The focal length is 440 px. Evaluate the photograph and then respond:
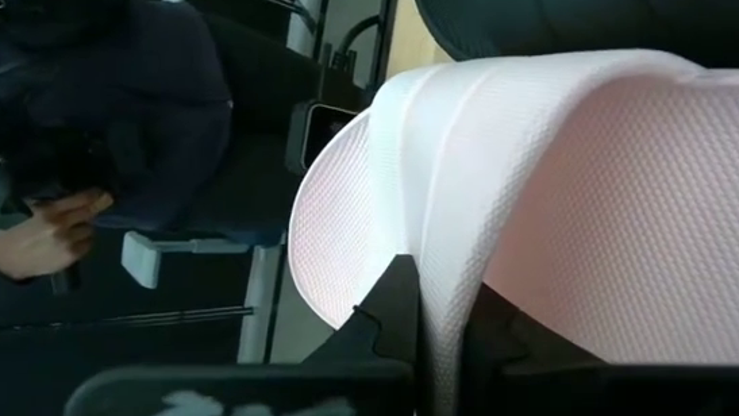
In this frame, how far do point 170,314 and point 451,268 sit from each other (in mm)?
2378

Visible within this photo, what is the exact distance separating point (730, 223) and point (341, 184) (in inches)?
4.30

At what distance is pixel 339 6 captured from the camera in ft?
6.596

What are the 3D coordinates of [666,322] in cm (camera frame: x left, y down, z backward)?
(-7.3, 2.8, -10.5)

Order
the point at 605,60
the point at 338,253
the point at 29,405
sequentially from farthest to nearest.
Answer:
the point at 29,405
the point at 338,253
the point at 605,60

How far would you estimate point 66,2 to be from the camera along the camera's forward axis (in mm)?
448

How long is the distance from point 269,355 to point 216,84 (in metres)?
1.948

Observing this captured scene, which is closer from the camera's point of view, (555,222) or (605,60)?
(605,60)

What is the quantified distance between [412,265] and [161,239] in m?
1.172

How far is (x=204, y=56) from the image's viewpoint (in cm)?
59.0

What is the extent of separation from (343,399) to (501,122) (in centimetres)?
6.1

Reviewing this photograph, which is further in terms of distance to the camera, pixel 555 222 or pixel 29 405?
pixel 29 405

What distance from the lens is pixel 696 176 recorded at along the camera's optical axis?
0.095m

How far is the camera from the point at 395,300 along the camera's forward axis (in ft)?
0.256

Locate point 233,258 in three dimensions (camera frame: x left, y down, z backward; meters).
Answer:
(0.720, 0.267, -2.324)

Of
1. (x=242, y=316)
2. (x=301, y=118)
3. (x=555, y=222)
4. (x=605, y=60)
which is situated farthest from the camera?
(x=242, y=316)

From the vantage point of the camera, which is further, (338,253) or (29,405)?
(29,405)

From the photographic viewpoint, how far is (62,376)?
1.935 m

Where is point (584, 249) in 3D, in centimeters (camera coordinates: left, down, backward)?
(-5.5, 1.0, -11.0)

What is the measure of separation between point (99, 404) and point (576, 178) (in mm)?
102

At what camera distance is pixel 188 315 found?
2230mm

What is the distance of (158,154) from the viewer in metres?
0.587

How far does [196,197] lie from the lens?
0.644 meters
